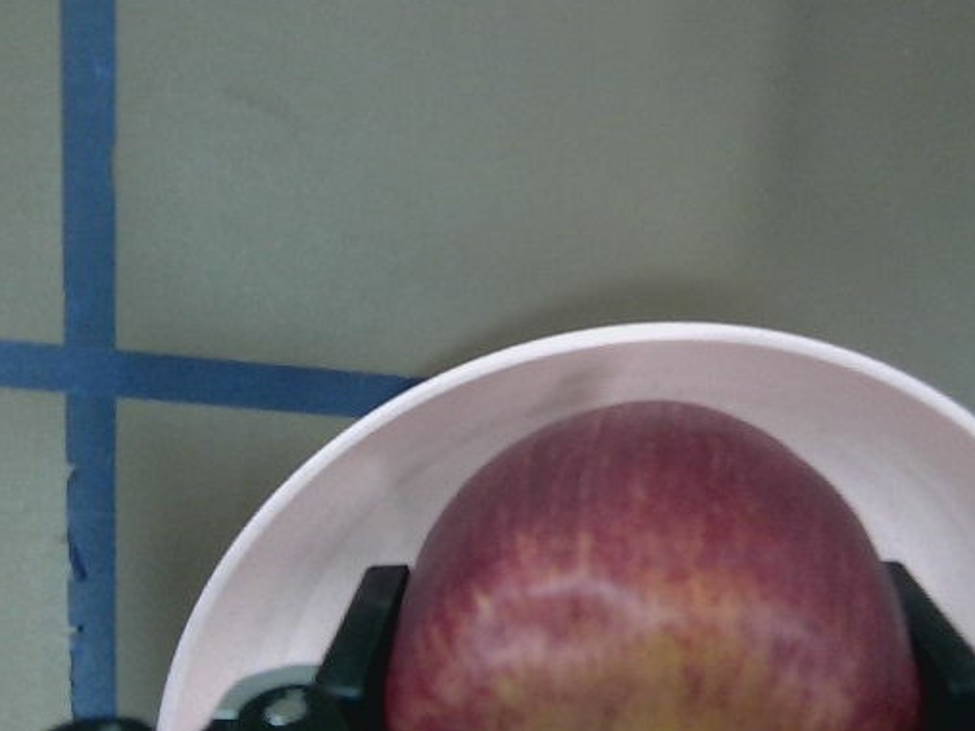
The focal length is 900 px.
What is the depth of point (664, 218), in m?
0.18
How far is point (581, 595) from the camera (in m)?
0.11
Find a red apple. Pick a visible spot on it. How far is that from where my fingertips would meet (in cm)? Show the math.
Where the fingertips would meet: pixel (632, 603), depth ~ 15.9 cm
Red apple: pixel (652, 649), depth ~ 10.7 cm
Ahead = object depth - fingertip depth = 10.7 - 15.9 = -5.2 cm
Right of the fingertips ~ -0.1 cm
Down from the fingertips ~ -0.7 cm
Straight-line distance = sqrt(ahead**2 + right**2 + down**2) = sqrt((-5.2)**2 + (-0.1)**2 + (-0.7)**2) = 5.2 cm
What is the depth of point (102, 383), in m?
0.18
